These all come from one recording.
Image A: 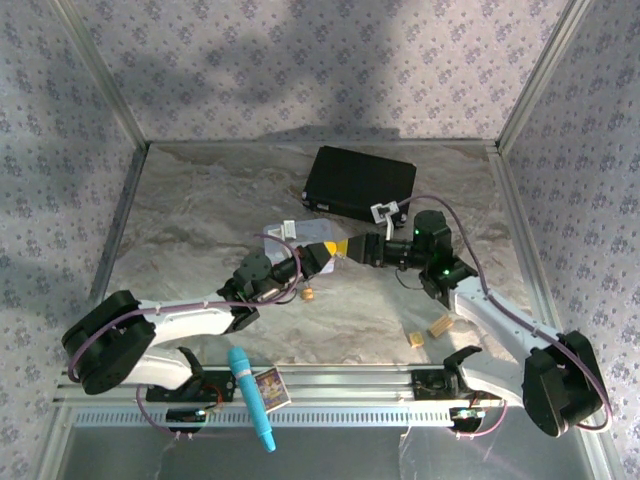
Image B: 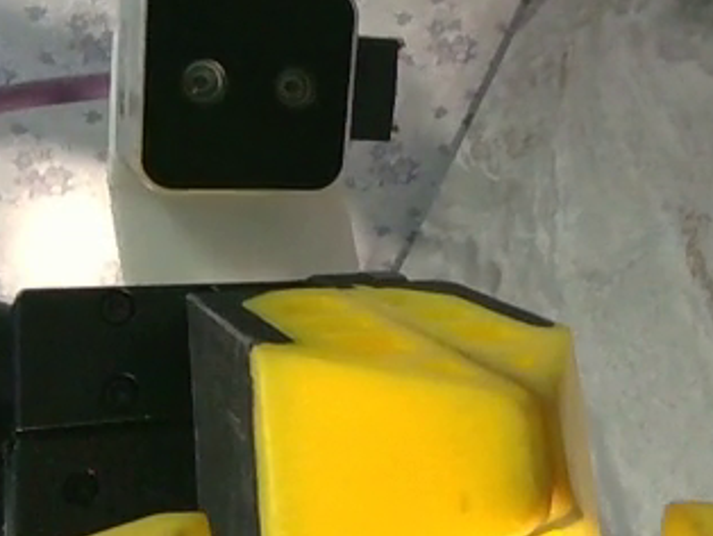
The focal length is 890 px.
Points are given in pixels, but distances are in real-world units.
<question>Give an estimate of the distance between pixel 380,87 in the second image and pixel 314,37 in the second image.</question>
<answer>Roughly 2.4 cm.</answer>
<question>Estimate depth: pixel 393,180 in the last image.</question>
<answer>It's about 77.7 cm away.</answer>
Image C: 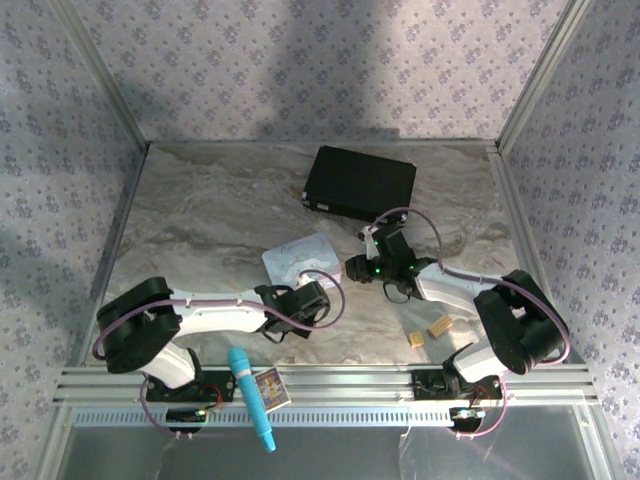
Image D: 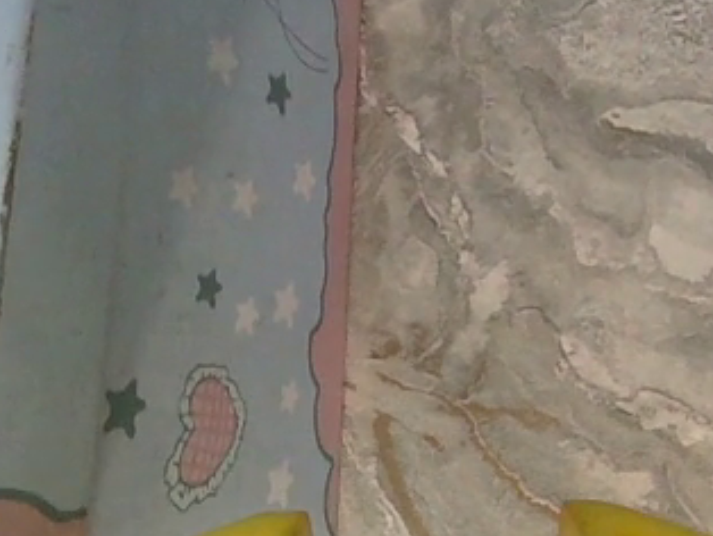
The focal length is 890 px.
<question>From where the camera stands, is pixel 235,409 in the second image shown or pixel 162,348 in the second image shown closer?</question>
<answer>Going with pixel 235,409 in the second image shown.</answer>
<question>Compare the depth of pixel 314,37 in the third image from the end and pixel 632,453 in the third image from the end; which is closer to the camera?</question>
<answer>That would be pixel 314,37 in the third image from the end.</answer>
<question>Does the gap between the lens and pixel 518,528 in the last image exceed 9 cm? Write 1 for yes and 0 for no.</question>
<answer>1</answer>
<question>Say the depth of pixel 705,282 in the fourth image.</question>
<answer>Estimated at 12.5 cm.</answer>
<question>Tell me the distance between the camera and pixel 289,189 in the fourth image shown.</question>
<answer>That's 13.2 cm.</answer>
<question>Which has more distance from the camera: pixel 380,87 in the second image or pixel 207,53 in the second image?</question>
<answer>Pixel 380,87 in the second image is more distant.</answer>
